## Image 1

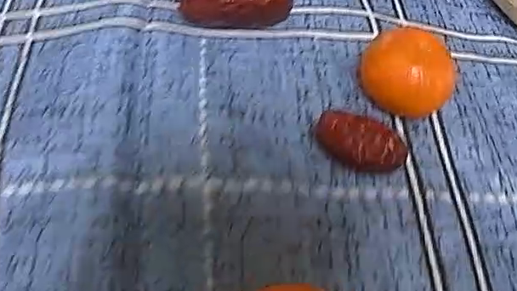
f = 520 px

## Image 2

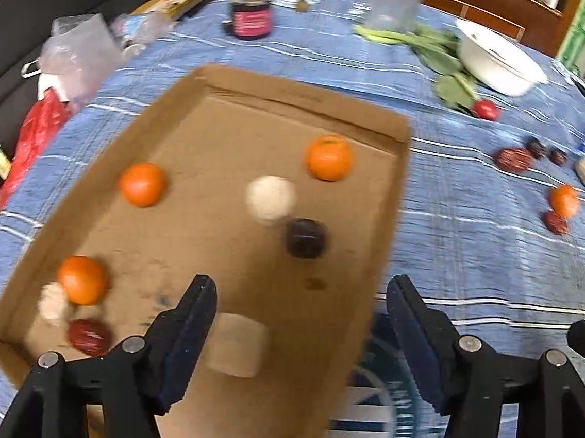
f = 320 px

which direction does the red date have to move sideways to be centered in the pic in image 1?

Left.

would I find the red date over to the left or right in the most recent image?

Left.

